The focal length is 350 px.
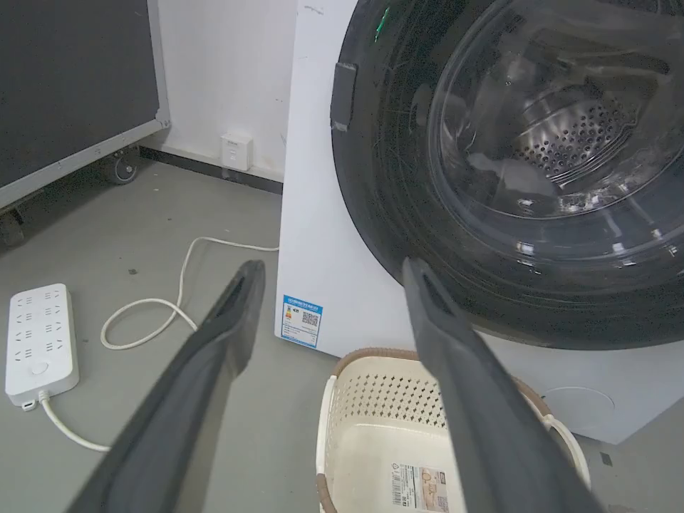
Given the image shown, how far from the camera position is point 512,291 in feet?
1.324

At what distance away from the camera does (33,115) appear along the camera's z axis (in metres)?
0.670

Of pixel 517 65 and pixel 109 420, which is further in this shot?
pixel 109 420

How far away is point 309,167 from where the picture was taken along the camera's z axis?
1.395 ft

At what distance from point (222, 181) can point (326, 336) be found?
2.551ft

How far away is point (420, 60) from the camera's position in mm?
325

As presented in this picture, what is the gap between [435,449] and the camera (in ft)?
1.794

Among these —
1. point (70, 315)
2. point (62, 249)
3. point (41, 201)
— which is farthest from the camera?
point (41, 201)

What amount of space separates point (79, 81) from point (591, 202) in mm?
1007

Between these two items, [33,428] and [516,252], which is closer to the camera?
[516,252]

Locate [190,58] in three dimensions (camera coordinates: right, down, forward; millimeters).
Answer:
(-433, -565, 960)

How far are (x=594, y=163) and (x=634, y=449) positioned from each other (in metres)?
0.549

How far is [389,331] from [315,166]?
28.5 cm

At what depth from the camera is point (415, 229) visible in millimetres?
405

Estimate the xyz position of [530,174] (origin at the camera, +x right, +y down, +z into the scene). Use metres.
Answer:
(0.218, -0.095, 0.402)

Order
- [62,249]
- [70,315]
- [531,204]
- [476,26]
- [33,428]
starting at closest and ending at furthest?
[476,26] < [531,204] < [33,428] < [70,315] < [62,249]

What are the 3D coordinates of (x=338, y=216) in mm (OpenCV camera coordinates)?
(-5, -52, 456)

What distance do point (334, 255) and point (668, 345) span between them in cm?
44.7

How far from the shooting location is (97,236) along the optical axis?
85.4 cm

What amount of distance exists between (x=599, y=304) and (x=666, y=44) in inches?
10.16

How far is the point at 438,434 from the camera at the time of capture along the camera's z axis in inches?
22.04

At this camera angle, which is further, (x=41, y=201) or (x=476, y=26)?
(x=41, y=201)

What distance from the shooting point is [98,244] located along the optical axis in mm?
829
